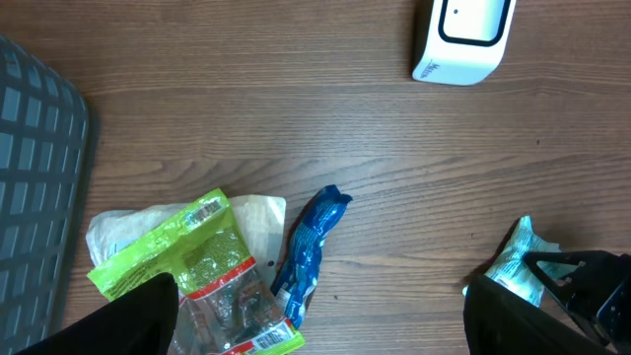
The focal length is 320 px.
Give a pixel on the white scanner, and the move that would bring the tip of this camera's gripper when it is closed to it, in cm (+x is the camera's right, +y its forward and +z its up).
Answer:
[463, 39], offset (16.2, 25.3, 18.6)

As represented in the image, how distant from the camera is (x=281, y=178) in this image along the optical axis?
39.5 centimetres

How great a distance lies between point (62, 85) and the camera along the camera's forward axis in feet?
1.013

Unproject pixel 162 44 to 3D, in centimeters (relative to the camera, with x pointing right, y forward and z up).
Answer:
(-19.2, 39.5, 16.6)

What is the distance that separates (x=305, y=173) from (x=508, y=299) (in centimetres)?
32.9

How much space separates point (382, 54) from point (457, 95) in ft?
0.366

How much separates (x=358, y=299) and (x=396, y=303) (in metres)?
0.049

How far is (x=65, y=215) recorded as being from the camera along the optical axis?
1.080 ft

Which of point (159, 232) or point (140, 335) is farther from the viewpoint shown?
point (159, 232)

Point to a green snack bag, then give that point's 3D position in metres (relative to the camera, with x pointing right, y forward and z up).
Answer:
[197,271], at (-0.116, 0.310, -0.090)

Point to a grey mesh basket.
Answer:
[35,197]

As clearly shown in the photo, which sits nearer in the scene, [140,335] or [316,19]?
[140,335]

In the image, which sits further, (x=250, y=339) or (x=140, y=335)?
(x=250, y=339)

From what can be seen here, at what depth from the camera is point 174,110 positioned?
0.391 meters

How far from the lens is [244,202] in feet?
1.245

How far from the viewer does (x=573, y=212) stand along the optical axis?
0.414m

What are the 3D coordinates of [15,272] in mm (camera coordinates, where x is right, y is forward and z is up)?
(-256, 269, -80)

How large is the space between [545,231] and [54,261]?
572 millimetres

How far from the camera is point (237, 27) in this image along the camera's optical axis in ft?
1.317

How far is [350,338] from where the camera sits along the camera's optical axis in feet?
1.280

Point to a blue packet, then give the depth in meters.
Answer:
(311,251), 0.353 meters
